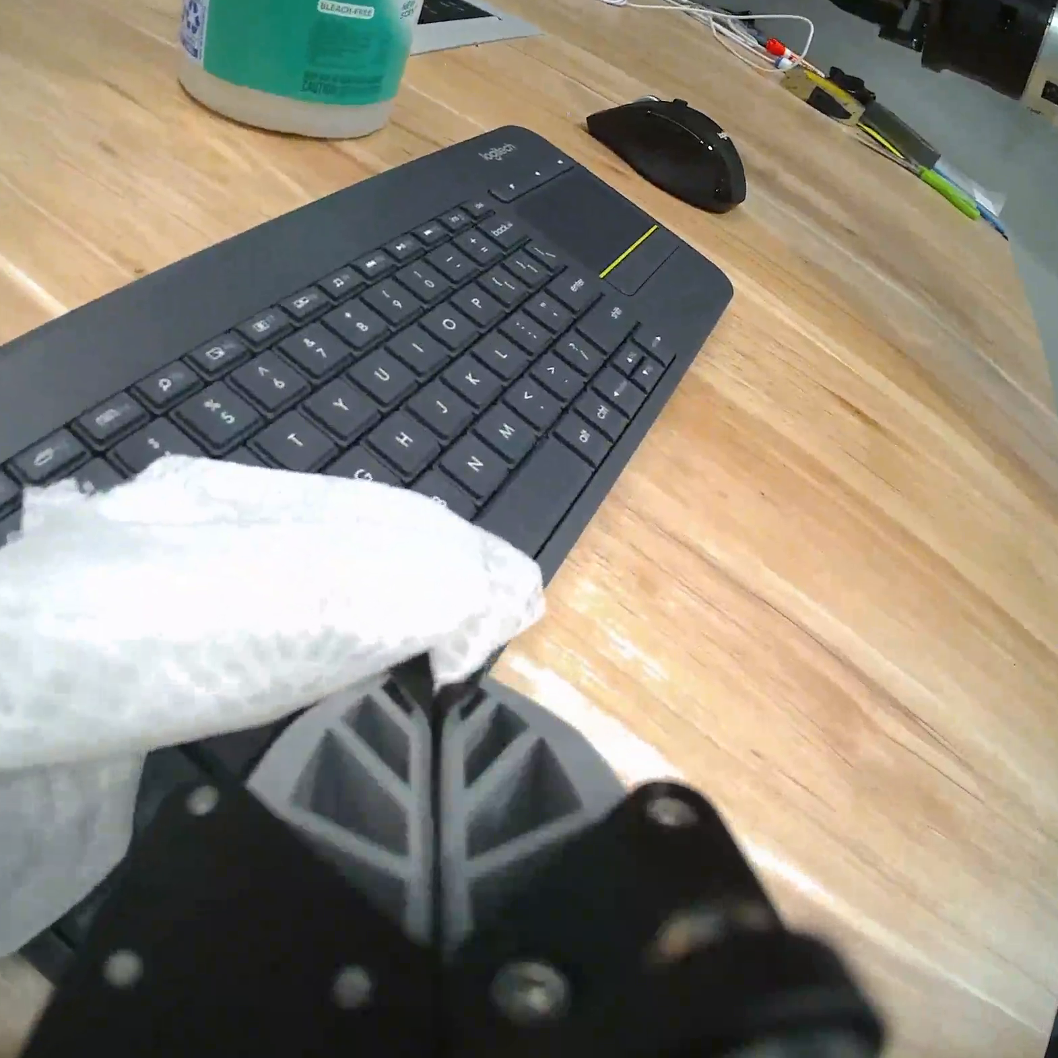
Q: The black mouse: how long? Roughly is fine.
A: 4 inches
